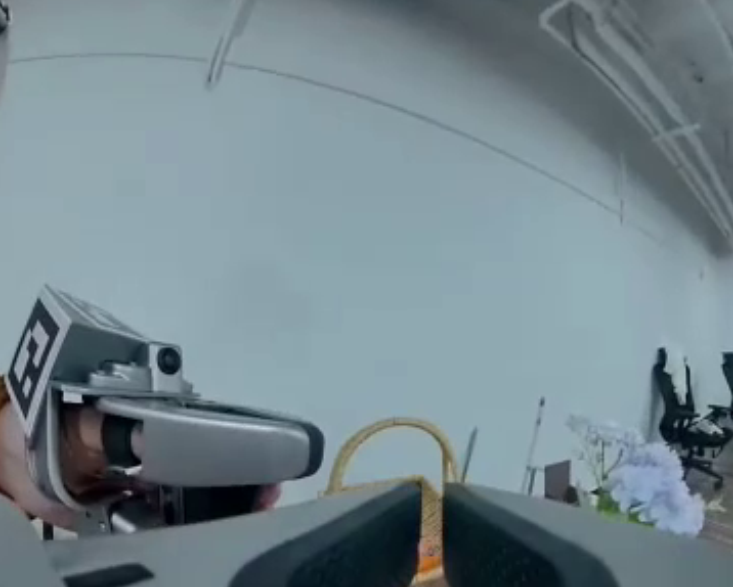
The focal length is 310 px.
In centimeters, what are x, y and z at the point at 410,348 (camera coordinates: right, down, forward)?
(16.6, 21.3, 116.3)

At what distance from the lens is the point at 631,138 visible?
6.133 feet

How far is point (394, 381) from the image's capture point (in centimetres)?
113.2

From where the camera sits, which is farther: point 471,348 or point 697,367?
point 697,367

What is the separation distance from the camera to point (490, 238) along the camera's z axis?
1.314 m

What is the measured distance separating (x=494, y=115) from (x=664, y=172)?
231.7 centimetres

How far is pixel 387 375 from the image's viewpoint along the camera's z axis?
3.698 feet

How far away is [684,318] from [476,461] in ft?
9.236

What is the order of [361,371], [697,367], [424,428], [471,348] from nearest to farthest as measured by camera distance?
[424,428]
[361,371]
[471,348]
[697,367]

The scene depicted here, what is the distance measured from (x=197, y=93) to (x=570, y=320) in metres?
1.995

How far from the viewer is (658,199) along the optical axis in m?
1.957

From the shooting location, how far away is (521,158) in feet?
4.654

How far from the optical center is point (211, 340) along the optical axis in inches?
38.10

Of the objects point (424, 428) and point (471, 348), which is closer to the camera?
point (424, 428)

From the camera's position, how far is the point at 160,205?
0.950 meters

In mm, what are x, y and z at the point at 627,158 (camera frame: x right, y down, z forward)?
(1990, -1155, 1809)

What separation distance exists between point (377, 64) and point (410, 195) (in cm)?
62.8

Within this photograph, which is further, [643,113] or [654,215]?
[654,215]

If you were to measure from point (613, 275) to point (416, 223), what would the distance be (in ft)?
4.829

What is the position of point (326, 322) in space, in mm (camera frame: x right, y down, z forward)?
(-140, 98, 1081)

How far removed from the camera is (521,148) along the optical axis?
1427 millimetres

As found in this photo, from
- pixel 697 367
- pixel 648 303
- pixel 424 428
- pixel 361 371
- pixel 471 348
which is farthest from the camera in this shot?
pixel 697 367

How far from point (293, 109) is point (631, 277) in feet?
7.560
